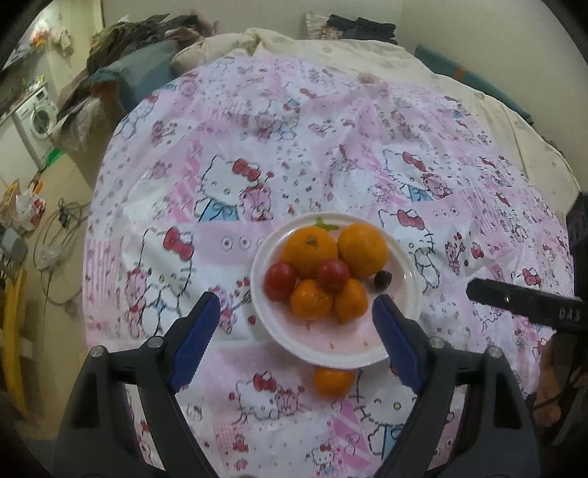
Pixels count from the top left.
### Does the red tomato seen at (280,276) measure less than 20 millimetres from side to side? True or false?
False

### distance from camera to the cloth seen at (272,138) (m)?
About 0.391 metres

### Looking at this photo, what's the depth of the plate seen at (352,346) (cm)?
About 21.0 centimetres

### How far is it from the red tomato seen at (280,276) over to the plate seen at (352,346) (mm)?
About 105 millimetres

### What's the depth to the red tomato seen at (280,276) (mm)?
About 224 millimetres

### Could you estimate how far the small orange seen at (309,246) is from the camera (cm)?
About 23.2 centimetres

